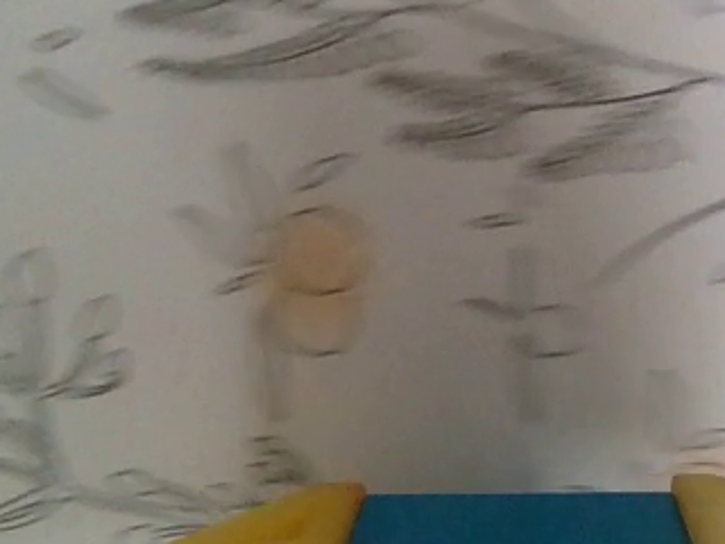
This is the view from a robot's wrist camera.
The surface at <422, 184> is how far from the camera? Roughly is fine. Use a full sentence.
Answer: Along the camera's viewing axis, the surface at <422, 184> is 10 centimeters out.
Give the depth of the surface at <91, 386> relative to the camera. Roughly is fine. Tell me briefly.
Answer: The depth of the surface at <91, 386> is 11 centimeters.
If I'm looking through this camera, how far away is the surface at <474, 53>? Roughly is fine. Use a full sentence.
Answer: The distance from the camera to the surface at <474, 53> is 10 centimeters.
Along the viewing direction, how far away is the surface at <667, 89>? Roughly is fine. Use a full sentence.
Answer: The camera is separated from the surface at <667, 89> by 10 centimeters.
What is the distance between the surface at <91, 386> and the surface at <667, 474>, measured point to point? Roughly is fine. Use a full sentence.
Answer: The vector from the surface at <91, 386> to the surface at <667, 474> has a length of 7 centimeters.
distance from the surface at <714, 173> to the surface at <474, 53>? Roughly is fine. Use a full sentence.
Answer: The surface at <714, 173> and the surface at <474, 53> are 3 centimeters apart.
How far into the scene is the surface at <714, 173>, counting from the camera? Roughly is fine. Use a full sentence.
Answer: Looking through the camera, the surface at <714, 173> is about 10 centimeters away.
